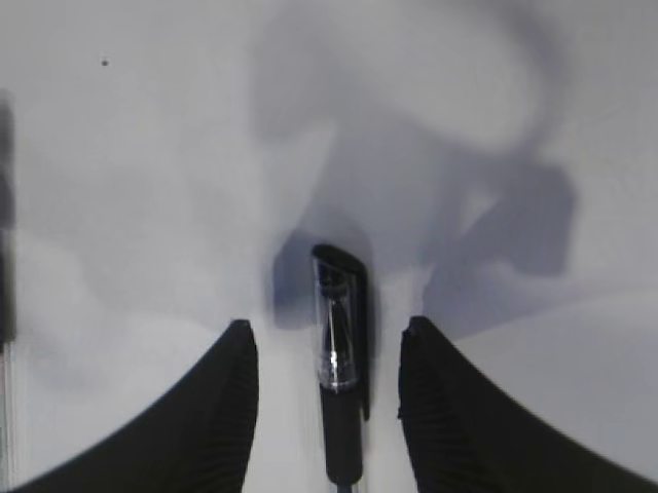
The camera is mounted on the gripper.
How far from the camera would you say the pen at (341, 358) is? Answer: Approximately 125 millimeters.
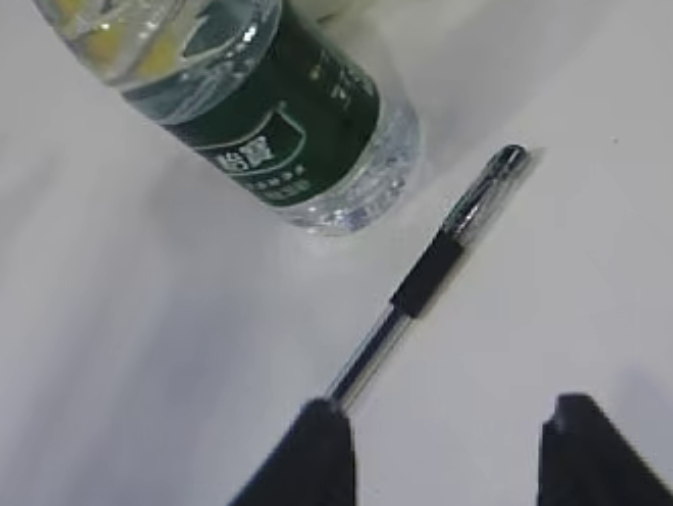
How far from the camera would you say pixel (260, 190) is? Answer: Approximately 357 millimeters.
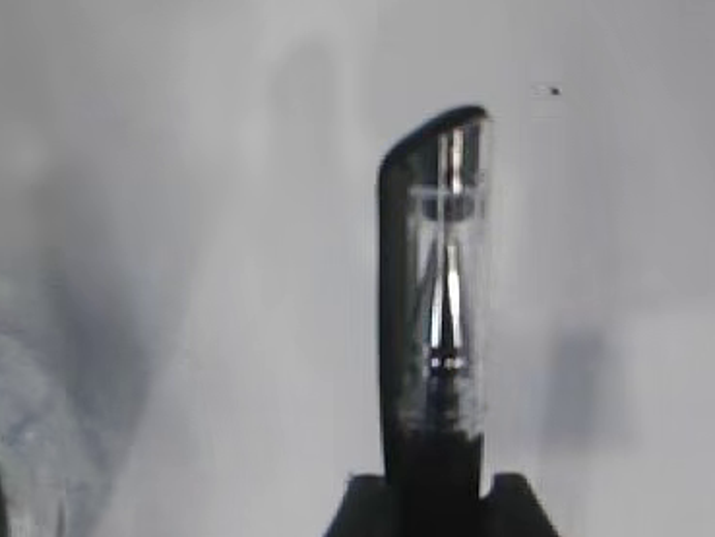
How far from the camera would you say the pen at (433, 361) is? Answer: Approximately 111 millimeters.
